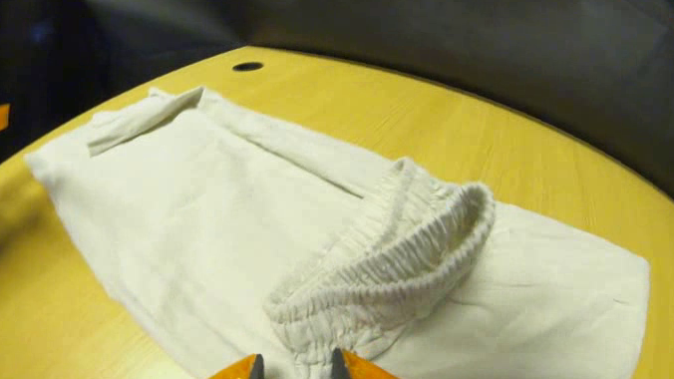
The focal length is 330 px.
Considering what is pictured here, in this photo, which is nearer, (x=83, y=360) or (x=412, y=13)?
(x=83, y=360)

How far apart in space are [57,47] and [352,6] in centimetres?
80.9

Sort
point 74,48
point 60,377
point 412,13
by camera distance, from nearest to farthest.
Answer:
point 60,377, point 412,13, point 74,48

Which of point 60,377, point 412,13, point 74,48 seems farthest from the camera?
point 74,48

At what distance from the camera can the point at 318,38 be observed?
0.51 meters

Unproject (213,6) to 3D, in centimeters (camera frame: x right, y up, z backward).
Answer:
(-21.4, 41.2, -49.1)

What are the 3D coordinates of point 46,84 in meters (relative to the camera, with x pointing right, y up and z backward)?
(-0.863, 0.420, -0.628)

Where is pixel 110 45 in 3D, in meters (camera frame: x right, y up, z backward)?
(-0.538, 0.440, -0.576)

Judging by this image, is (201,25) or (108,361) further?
(201,25)

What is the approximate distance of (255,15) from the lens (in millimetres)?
492

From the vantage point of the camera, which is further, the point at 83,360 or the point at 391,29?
the point at 391,29

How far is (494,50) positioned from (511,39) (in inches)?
1.55

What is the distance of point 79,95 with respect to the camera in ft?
2.29

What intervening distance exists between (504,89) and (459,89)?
0.08 metres

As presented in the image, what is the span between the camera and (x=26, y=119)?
1.963 feet

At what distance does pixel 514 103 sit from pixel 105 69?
94.2cm

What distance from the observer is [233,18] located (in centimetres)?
51.0

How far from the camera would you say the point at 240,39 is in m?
0.55

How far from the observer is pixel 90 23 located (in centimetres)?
51.4

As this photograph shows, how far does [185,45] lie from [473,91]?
0.58m

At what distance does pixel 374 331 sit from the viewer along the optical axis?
144mm

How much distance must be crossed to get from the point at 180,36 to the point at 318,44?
309 mm

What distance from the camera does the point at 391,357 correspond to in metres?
0.14
